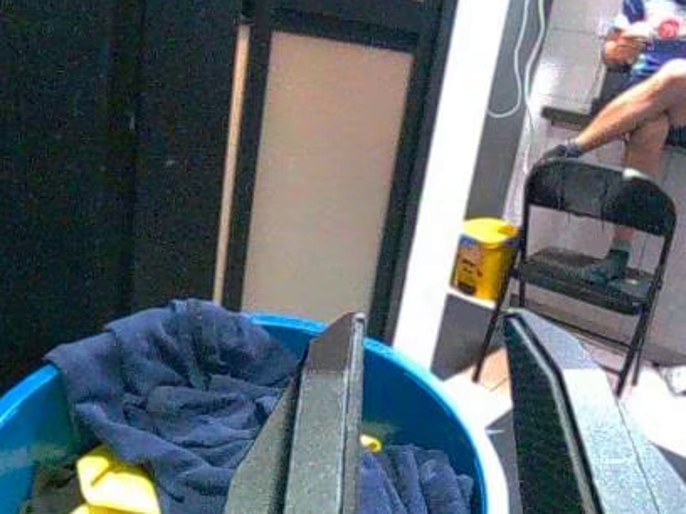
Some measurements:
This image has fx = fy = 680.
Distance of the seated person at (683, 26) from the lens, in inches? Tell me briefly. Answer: Roughly 74.4 inches.
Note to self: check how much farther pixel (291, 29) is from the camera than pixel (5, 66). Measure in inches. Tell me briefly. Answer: Around 24.1 inches, I think.
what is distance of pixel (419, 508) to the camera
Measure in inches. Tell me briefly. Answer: Maybe 15.4 inches.
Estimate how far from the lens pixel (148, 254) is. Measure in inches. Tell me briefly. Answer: Estimated at 21.3 inches.
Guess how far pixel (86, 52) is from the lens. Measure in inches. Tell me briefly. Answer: About 17.8 inches.
